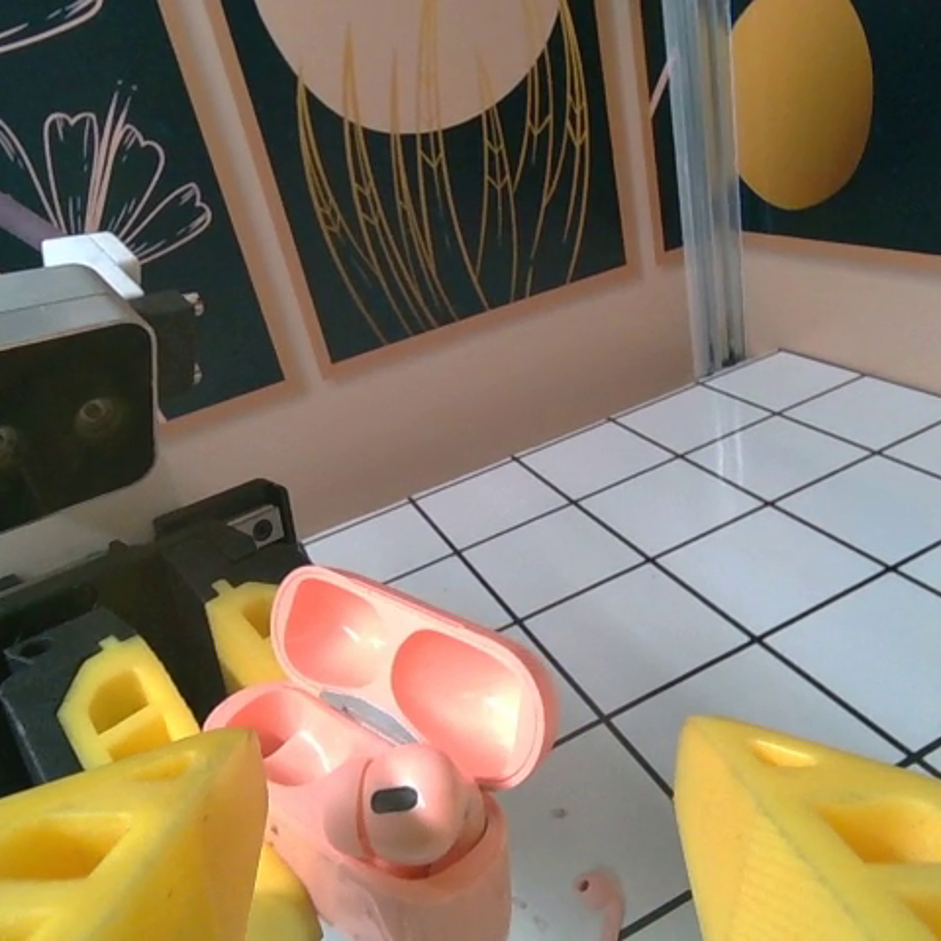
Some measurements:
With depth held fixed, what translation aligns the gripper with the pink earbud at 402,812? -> 0.8 cm to the left / 1.2 cm down
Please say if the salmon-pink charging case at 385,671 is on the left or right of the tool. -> left
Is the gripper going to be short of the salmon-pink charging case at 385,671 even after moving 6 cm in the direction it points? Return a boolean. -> false
